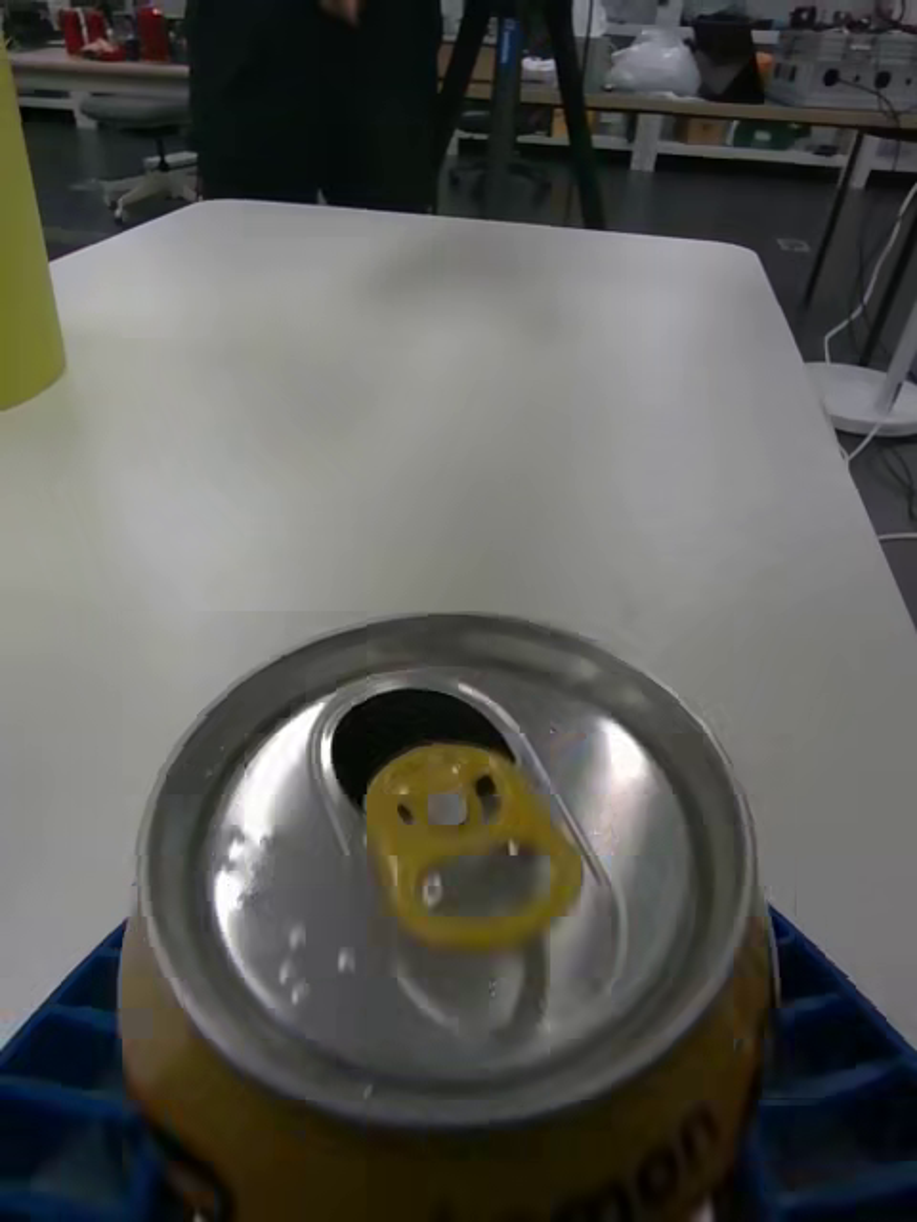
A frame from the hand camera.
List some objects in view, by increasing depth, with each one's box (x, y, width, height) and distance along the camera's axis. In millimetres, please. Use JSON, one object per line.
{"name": "black tripod", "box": [436, 0, 170, 229], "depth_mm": 1158}
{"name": "red container", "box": [136, 6, 34, 55], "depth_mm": 2157}
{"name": "white plastic bag", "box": [606, 29, 95, 66], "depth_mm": 2216}
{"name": "white round stand base", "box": [806, 363, 111, 74], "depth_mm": 2274}
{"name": "office chair", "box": [80, 95, 119, 128], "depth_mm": 3557}

